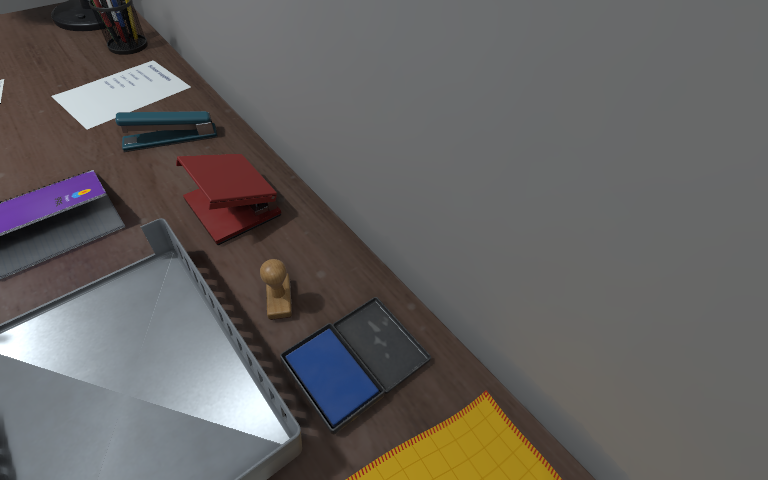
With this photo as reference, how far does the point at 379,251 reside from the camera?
685 millimetres

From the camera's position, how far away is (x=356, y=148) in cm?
59.5

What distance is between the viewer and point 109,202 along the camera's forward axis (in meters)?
0.68

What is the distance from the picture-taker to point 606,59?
283 millimetres

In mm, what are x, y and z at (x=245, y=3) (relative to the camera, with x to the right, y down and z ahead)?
(-206, -351, 662)

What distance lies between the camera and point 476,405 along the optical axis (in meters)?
0.51

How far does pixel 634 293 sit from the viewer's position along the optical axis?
34.8cm

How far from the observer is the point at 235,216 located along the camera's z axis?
663 mm

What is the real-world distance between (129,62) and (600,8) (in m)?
0.99

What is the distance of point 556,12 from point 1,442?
639 mm

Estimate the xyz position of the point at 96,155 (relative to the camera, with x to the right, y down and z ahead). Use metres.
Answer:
(-0.488, -0.143, 0.755)

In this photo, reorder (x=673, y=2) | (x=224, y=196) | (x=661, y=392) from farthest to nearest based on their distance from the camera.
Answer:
(x=224, y=196)
(x=661, y=392)
(x=673, y=2)

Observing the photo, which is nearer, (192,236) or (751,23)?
(751,23)

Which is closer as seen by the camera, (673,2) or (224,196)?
(673,2)

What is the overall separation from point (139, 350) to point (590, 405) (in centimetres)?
50.6

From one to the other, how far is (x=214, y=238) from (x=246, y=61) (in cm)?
32.9

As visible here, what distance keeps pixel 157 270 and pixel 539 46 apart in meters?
0.54

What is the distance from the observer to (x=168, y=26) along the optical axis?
41.11 inches

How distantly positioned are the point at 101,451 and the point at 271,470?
0.589 ft

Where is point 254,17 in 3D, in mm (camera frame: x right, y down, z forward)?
(-192, -329, 659)

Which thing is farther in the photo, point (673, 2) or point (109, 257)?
point (109, 257)

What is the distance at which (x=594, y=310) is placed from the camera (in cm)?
38.9

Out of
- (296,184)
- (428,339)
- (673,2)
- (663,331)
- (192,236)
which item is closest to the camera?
(673,2)
